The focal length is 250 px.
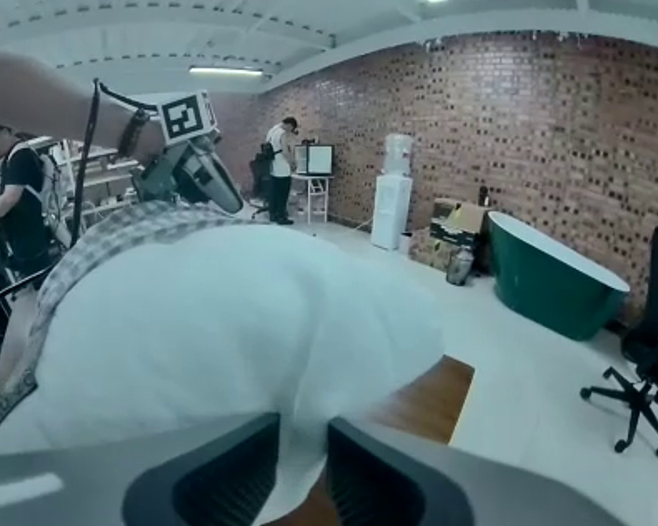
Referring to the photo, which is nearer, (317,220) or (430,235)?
(430,235)

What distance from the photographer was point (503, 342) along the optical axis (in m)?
1.626

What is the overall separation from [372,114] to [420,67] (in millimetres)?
914

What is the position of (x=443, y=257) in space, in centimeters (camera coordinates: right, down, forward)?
(123.6, -7.5, 264.2)

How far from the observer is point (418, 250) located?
287.3 centimetres

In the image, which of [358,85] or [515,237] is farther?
[358,85]

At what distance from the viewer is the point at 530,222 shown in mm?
2296

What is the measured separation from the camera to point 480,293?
2.284m

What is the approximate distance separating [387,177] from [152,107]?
2942mm

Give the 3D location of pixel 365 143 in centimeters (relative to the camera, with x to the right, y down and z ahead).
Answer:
(55.6, -175.3, 359.7)

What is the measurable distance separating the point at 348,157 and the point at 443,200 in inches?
72.24

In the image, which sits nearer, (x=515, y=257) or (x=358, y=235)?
(x=515, y=257)

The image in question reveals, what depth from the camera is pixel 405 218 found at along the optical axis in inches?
125.57

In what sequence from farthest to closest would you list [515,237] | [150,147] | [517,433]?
[515,237], [517,433], [150,147]

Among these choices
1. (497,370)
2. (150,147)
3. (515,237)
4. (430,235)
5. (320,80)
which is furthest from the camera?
(320,80)

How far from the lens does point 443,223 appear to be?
2.603 metres

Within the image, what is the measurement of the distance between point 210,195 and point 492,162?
3027 mm

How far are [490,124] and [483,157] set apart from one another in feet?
1.198

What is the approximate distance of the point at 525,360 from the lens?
144.8cm

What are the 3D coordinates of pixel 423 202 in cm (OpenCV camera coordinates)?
(121.6, -78.4, 316.7)

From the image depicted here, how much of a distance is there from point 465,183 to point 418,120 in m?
0.990

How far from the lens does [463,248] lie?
2.459 m

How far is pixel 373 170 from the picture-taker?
3.617m
